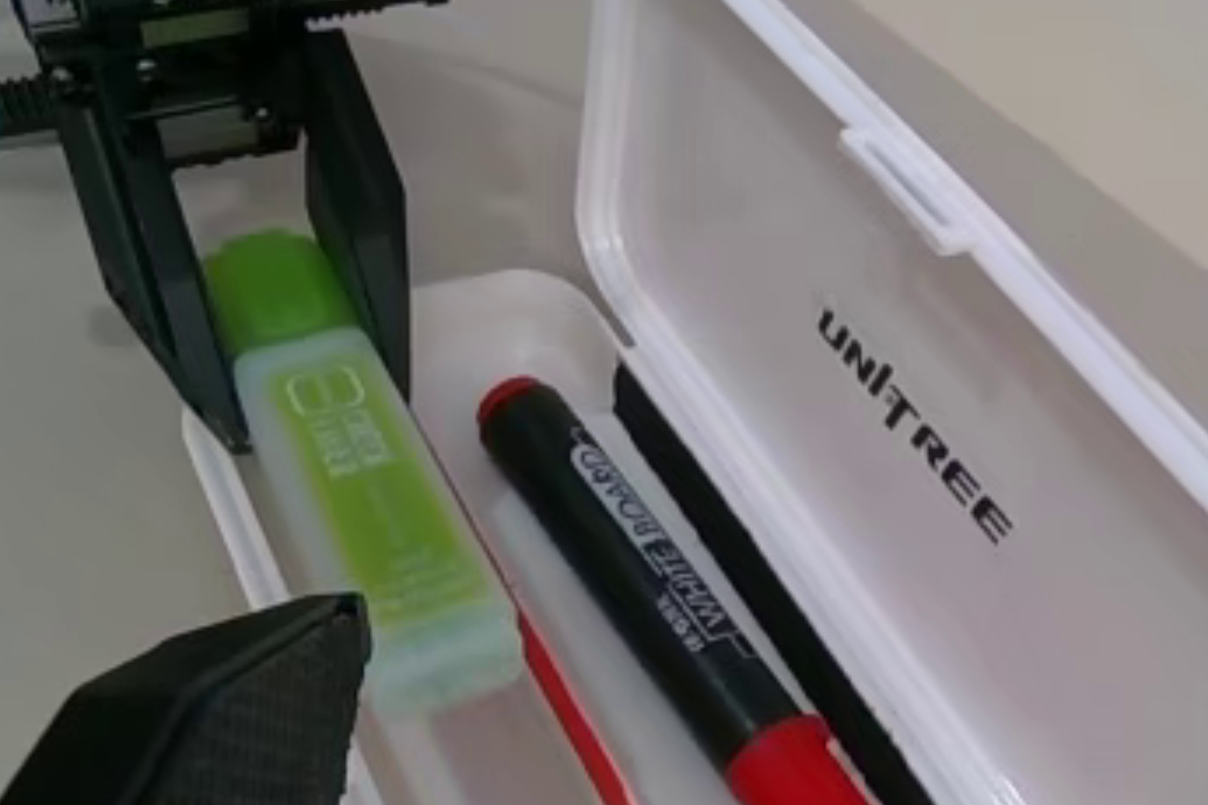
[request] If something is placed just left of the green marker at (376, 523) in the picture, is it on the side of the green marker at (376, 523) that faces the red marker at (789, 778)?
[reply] No
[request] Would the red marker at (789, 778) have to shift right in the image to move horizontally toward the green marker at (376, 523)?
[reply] No
